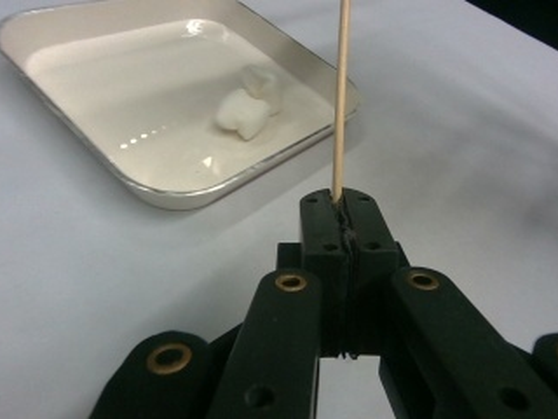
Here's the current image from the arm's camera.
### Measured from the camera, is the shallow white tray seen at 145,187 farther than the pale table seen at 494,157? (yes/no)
No

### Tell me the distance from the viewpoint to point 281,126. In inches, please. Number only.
8.5

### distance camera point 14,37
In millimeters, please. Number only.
196

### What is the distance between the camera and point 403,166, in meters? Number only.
0.221

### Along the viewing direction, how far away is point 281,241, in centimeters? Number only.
16.9

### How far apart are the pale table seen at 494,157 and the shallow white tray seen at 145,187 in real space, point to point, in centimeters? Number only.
22.3

